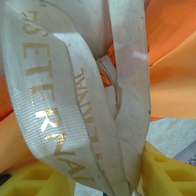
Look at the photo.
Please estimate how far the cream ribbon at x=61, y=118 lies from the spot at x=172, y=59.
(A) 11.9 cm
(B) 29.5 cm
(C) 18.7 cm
A
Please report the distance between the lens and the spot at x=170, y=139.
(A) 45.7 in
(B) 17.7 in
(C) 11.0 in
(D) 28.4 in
B
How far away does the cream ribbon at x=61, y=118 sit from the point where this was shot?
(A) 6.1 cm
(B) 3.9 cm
A
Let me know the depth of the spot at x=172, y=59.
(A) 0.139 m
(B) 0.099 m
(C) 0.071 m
A
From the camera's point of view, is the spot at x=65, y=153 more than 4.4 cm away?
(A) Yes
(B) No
A
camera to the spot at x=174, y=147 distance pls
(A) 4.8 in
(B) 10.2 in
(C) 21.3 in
C
